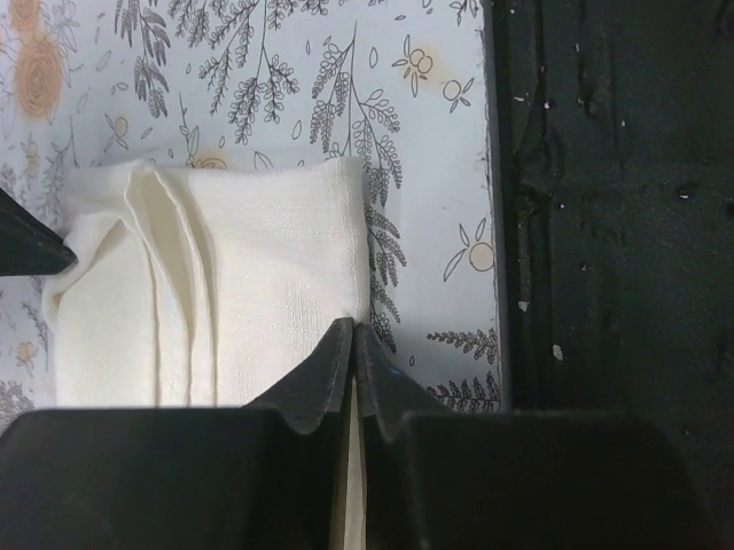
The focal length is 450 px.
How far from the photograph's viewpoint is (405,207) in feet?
0.48

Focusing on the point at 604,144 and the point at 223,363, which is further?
the point at 223,363

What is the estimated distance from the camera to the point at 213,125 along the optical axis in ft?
0.60

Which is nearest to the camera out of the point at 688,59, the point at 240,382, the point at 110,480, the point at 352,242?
the point at 110,480

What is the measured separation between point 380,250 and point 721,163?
9.4cm

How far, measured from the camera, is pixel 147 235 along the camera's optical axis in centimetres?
17.8

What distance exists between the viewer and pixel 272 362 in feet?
0.55

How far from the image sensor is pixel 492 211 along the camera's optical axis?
134mm

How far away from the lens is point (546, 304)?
0.420 feet

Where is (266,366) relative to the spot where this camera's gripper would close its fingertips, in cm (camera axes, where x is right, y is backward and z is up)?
(-3.3, -2.0, -1.5)

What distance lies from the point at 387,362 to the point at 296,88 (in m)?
0.11

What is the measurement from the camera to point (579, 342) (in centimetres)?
12.4

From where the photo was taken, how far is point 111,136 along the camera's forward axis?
0.699 feet

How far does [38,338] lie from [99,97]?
0.14 m

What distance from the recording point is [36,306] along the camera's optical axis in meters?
0.25

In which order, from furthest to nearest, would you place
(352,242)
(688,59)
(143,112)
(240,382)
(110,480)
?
1. (143,112)
2. (240,382)
3. (352,242)
4. (688,59)
5. (110,480)

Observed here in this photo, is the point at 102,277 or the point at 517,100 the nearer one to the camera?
the point at 517,100

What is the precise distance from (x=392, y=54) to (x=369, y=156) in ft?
0.11

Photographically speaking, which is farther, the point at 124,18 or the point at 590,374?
the point at 124,18

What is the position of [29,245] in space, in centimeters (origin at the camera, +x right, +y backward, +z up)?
(-14.0, -18.9, 1.4)

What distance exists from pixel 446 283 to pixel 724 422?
0.256 ft

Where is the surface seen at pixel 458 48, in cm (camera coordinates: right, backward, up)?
(3.0, -13.6, 7.0)

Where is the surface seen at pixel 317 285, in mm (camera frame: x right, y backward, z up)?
(-14, -158, -2)

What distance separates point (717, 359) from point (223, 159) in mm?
174

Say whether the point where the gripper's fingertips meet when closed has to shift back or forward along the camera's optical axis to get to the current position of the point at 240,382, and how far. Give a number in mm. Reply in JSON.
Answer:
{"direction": "forward", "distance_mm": 25}

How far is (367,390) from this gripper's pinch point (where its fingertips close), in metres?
0.06

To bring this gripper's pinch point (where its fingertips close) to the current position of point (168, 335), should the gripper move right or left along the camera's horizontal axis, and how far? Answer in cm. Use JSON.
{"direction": "left", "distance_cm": 7.9}
